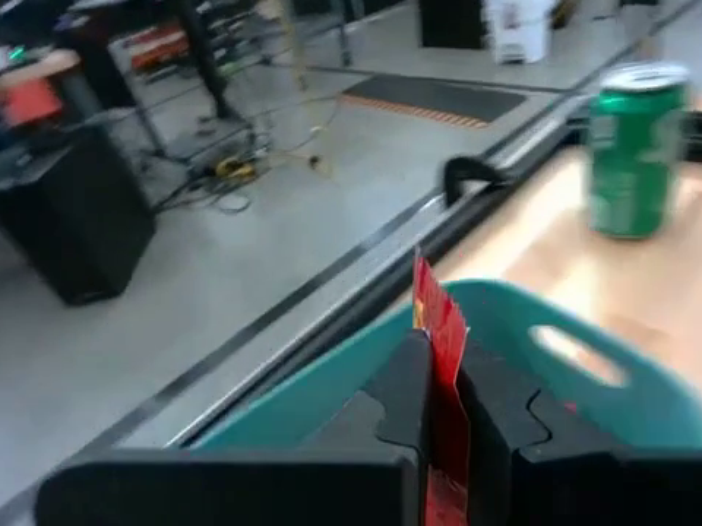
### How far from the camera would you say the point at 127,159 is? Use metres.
approximately 2.47 m

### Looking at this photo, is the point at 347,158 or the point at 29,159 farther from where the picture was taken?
the point at 347,158

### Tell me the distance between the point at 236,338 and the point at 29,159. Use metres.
approximately 1.16 m

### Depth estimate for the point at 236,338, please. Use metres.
approximately 1.73 m

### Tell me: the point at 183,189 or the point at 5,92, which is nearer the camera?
the point at 5,92

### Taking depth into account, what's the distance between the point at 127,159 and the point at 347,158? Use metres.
approximately 1.12 m

